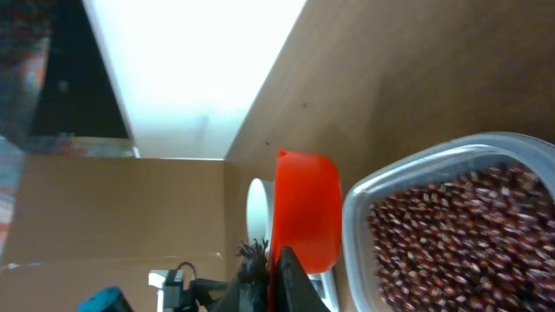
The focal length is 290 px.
between the point at [155, 67] and the point at [365, 13] which is further from camera The point at [155, 67].
Distance of the point at [416, 157] from camera < 10 in? Yes.
What's the z-distance of the point at [432, 38] from the camera? 10.0 in.
So how far away from us is the point at [195, 187] in this picture? 48.3 in.
I'm trying to tell which is farther from the camera, the point at [262, 124] or the point at [78, 258]. The point at [78, 258].
How far apart, point to point, are the point at [365, 13] and the point at [262, 124]? 17.1 in.
